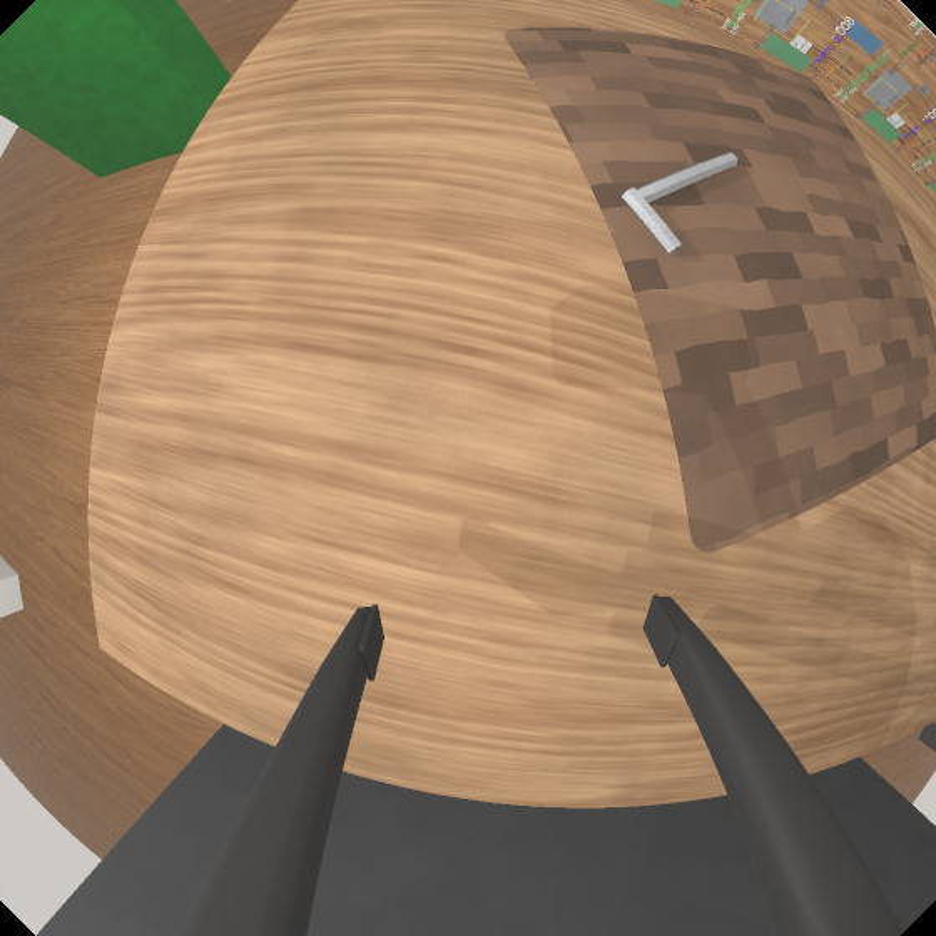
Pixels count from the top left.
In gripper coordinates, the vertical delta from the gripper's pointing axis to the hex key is 0.13 meters up.
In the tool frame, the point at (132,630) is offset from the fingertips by 0.20 meters left, 0.08 meters down and 0.04 meters forward.
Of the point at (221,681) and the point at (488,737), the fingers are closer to the point at (488,737).
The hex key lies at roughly 0.12 meters from the camera.
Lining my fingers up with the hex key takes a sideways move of 0.07 meters right.
